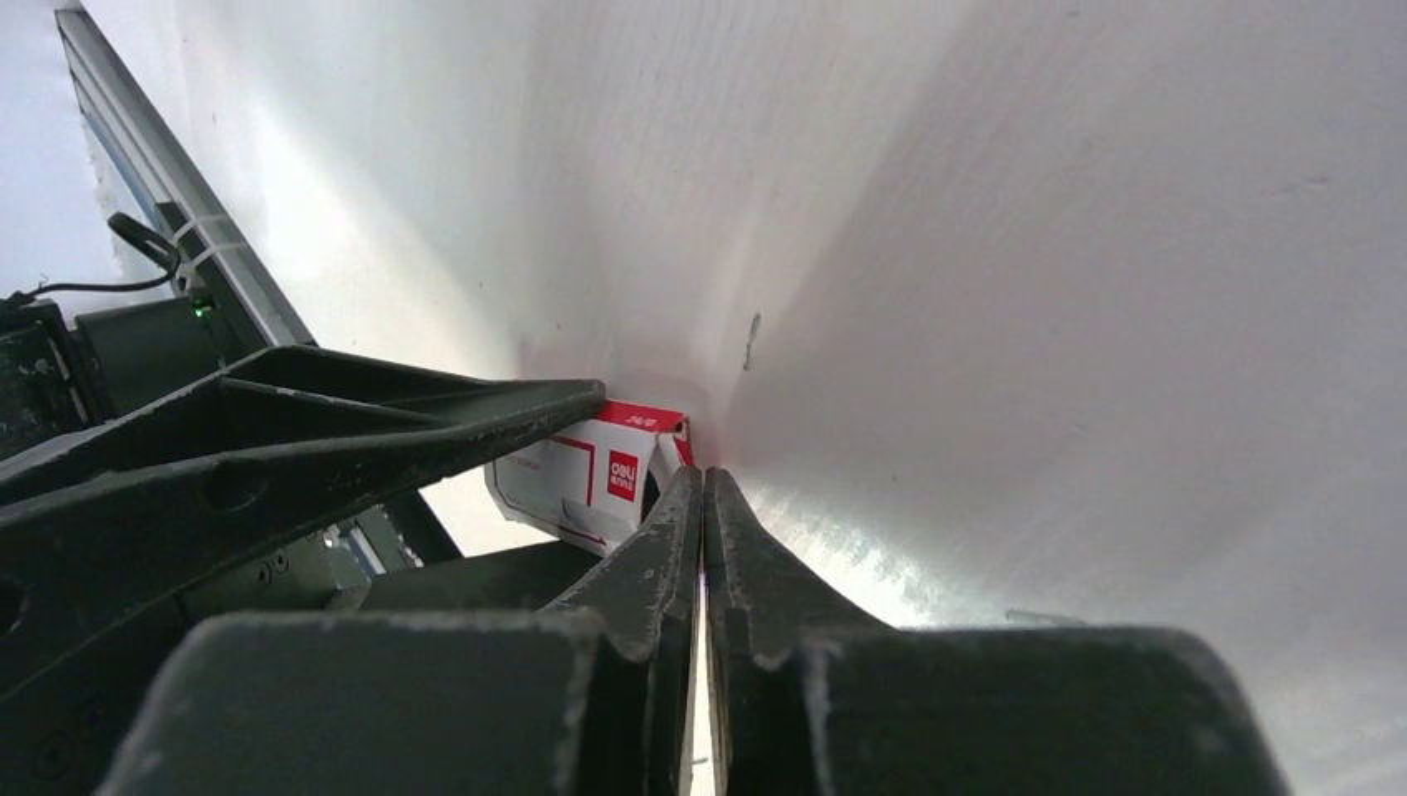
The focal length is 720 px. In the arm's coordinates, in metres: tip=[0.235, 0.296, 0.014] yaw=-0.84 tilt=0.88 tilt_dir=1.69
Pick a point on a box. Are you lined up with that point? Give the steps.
Box: at (573, 485)
Spot straight below the gripper: (727, 466)
Error right in the picture ≈ -0.033 m
Error up in the picture ≈ -0.012 m
Picture right, in the arm's axes = (cos(yaw), sin(yaw)) = (cos(-0.84), sin(-0.84)) = (0.667, -0.745)
Picture up, in the arm's axes = (-sin(yaw), cos(yaw)) = (0.745, 0.667)
Move = error right × picture right + error up × picture up = -0.033 × (0.667, -0.745) + (-0.012) × (0.745, 0.667) = (-0.031, 0.017) m
Target = tip + move = (0.235, 0.296) + (-0.031, 0.017) = (0.204, 0.313) m
Distance to move = √((-0.031)² + 0.017²) = 0.035 m
Lined up (within 0.02 m)? 0.035 ≥ 0.02, so no
